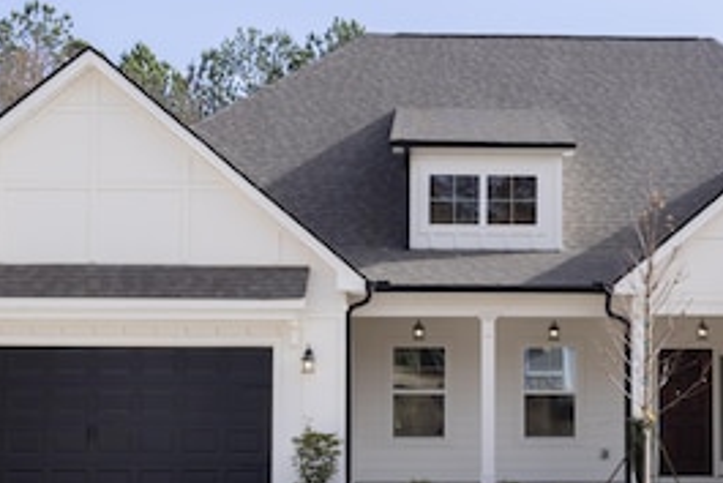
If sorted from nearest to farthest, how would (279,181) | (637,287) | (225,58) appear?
(637,287)
(279,181)
(225,58)

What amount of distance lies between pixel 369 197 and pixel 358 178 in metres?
0.55

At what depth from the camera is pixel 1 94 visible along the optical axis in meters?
39.8

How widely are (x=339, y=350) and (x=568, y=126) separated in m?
6.68

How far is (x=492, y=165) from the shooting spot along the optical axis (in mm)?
20262

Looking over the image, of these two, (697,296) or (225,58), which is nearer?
(697,296)

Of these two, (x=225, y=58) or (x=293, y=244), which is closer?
(x=293, y=244)

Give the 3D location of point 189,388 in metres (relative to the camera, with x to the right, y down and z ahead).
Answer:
(-2.40, 2.08, 18.47)

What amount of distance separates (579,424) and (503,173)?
4.30 metres

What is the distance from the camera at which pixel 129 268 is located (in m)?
18.6

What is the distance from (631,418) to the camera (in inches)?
659

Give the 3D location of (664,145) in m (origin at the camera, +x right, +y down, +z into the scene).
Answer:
(5.27, -1.68, 22.13)

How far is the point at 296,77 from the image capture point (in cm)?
2455

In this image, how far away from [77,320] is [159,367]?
128 centimetres

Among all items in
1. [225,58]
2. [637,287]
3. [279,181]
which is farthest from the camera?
[225,58]

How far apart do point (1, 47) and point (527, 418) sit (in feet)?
84.0

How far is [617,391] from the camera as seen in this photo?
2039 centimetres

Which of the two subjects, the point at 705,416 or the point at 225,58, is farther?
the point at 225,58

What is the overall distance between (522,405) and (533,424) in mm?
363

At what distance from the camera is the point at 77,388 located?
18.6 m

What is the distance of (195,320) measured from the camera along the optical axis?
18.3m

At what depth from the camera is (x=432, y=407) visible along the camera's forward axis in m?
21.0

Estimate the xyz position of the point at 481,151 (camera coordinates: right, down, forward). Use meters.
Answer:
(1.88, -1.41, 20.14)
